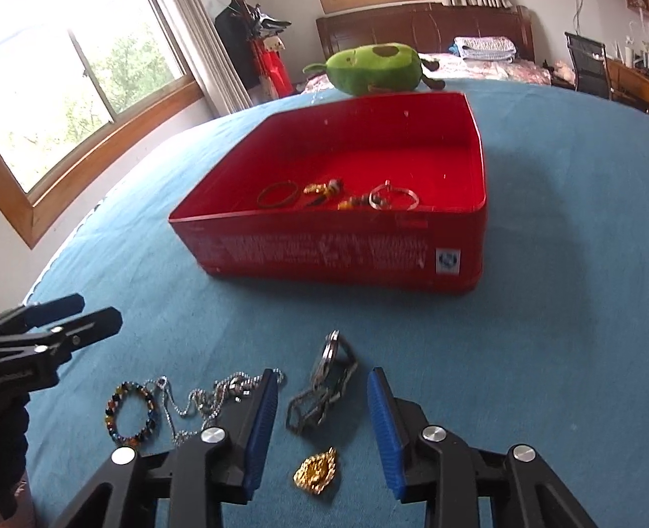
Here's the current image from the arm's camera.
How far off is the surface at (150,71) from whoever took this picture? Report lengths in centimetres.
It's 148.8 cm away.
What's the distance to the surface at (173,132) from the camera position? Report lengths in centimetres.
Somewhere near 163.2 cm.
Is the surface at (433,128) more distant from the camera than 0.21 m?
yep
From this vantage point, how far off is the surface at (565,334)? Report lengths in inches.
5.7 in.
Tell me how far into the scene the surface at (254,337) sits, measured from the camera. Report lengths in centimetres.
Its depth is about 21.4 cm.
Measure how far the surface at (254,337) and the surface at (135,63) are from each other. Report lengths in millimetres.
They're about 2116 mm apart.
